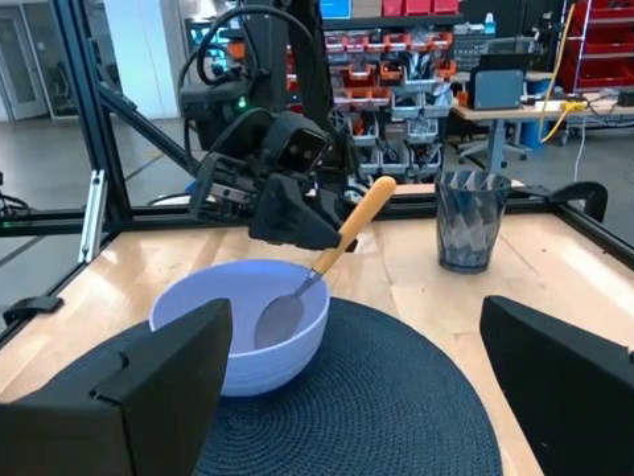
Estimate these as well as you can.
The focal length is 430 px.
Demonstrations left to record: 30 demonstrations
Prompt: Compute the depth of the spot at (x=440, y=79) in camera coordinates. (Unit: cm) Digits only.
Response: 213

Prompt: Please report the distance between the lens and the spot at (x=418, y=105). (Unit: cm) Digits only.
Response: 216

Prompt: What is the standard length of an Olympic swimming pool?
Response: An Olympic swimming pool is 50 metres long.

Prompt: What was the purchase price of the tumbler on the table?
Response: The photo cannot show that.

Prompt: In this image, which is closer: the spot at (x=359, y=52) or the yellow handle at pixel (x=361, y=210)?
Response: yellow handle at pixel (x=361, y=210)

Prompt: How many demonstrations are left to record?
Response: 30 demonstrations

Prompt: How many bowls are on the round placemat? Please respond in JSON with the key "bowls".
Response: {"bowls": 1}

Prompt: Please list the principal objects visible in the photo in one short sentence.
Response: The photo shows a bowl, a utensil with a wooden handle, a tumbler, a round placemat, a robotic arm and a wooden table.

